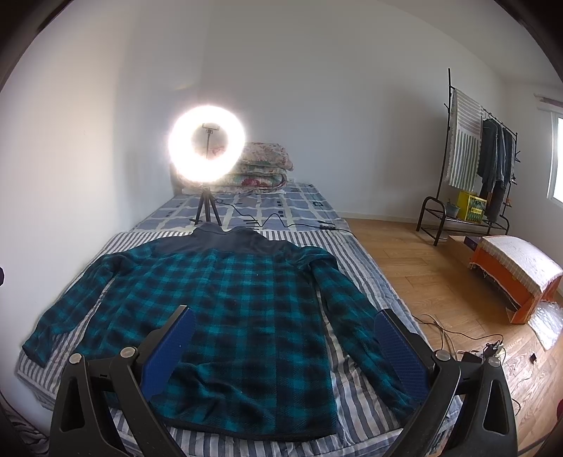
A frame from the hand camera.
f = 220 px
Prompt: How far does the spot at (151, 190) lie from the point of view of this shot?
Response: approx. 930 mm

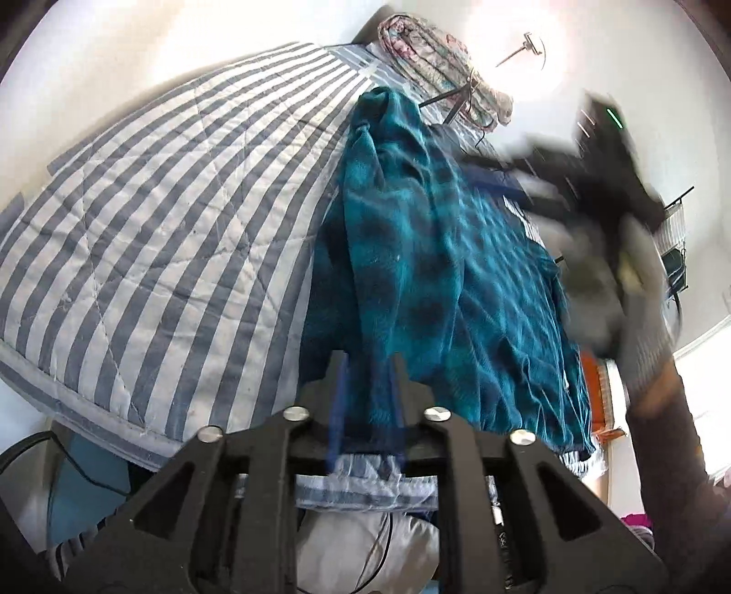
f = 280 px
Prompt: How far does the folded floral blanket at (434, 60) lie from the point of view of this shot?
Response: approx. 821 mm

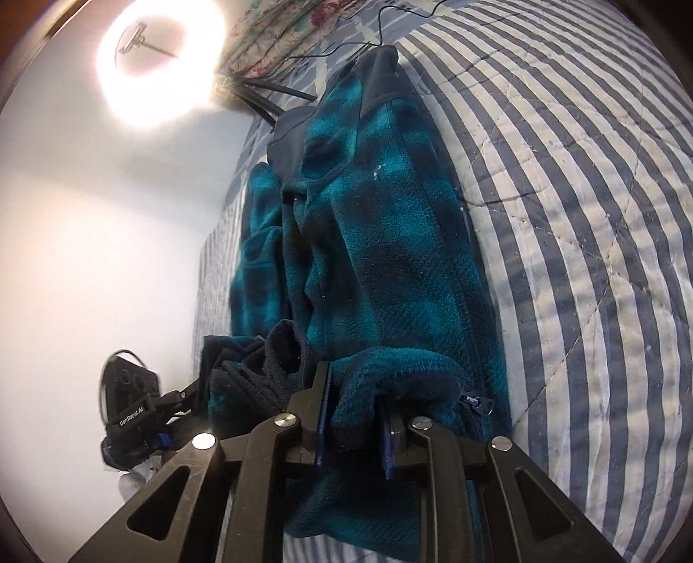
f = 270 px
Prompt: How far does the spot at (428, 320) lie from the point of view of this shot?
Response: approx. 127 mm

